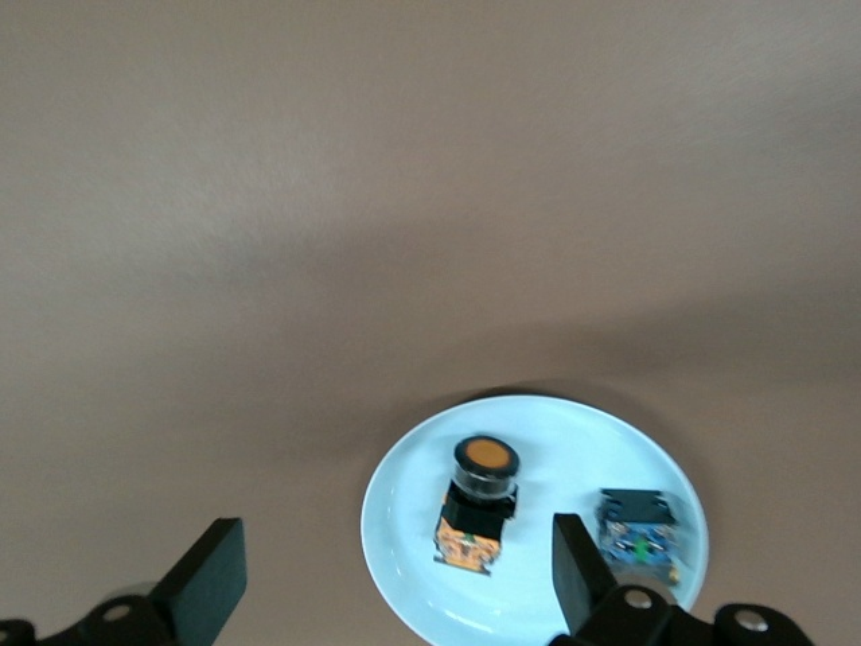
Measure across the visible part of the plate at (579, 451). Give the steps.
Actual size ≈ 18.1 cm
Edges: (365, 556), (688, 479)
Size in pixels = √((688 − 365)² + (556 − 479)²) = 332 px
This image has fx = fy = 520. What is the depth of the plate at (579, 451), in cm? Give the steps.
Distance = focal length × actual size / size in pixels = 520 × 18.1 / 332 = 28.3 cm
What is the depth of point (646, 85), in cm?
22.4
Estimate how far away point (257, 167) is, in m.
0.262
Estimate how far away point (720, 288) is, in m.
0.244
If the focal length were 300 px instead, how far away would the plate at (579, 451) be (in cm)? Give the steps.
Distance = focal length × actual size / size in pixels = 300 × 18.1 / 332 = 16.4 cm
